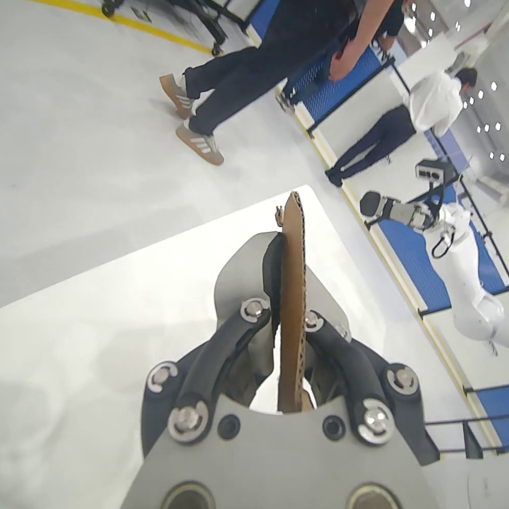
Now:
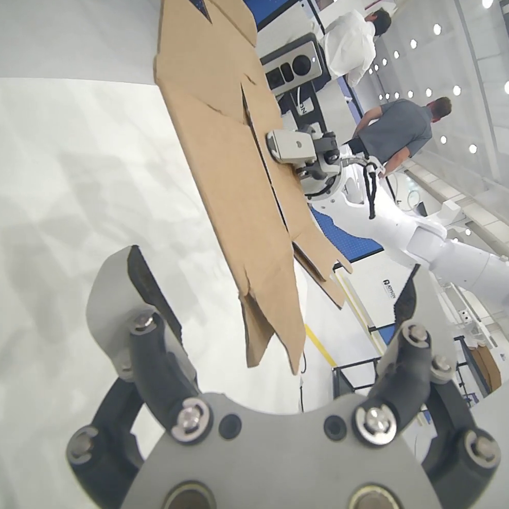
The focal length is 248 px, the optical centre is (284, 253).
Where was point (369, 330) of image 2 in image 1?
[464, 390]
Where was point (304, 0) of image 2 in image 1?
[389, 67]
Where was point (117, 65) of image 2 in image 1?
[243, 145]
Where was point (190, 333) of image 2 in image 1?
hidden
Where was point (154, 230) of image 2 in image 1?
hidden
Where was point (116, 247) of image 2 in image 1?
hidden
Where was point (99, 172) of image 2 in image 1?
hidden
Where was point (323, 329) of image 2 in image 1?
hidden
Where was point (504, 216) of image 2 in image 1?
out of view
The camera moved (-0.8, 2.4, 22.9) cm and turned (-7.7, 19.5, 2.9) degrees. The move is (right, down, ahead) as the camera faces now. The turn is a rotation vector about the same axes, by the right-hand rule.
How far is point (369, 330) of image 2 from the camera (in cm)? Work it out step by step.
Same point in image 1: (464, 390)
Lens distortion: too large to triangulate
Depth ≈ 386.2 cm
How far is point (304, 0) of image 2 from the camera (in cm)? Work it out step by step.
Same point in image 1: (389, 67)
Lens distortion: too large to triangulate
Depth ≈ 219.0 cm
